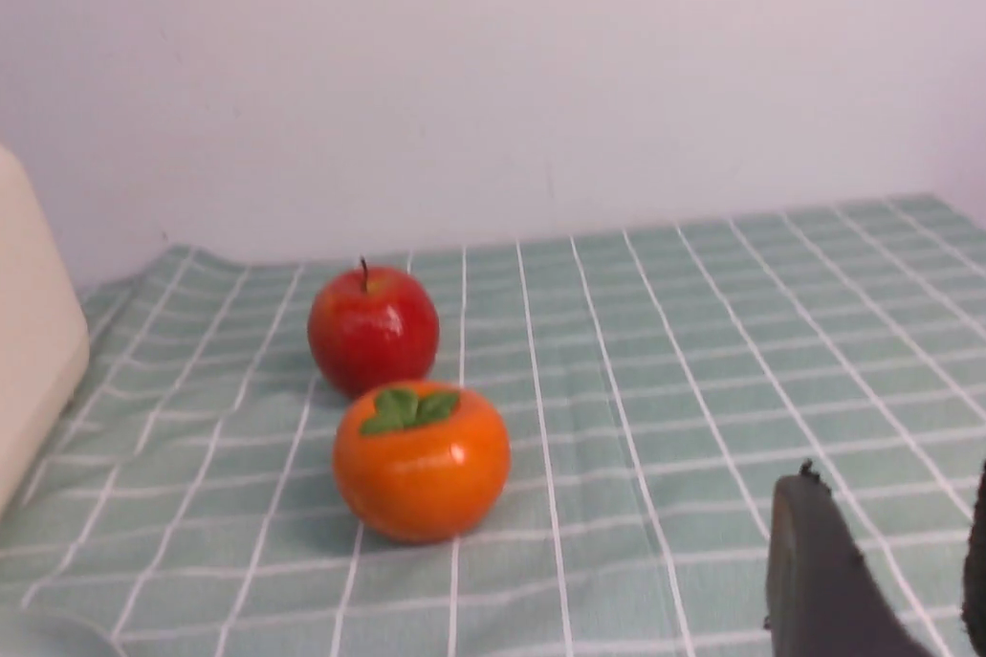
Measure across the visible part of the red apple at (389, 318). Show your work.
True span ≈ 7.7 cm
Endpoints: (309, 341), (434, 306)
Span in pixels = sqrt((434 - 309)^2 + (341 - 306)^2) = 130 px
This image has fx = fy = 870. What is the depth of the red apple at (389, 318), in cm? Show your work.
Depth = focal length * true span / span in pixels = 870 * 7.7 / 130 = 51.5 cm
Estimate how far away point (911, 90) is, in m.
0.759
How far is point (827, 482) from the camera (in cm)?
42.4
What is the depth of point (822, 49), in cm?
73.7
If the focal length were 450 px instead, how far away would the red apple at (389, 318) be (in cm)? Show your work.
Depth = focal length * true span / span in pixels = 450 * 7.7 / 130 = 26.7 cm
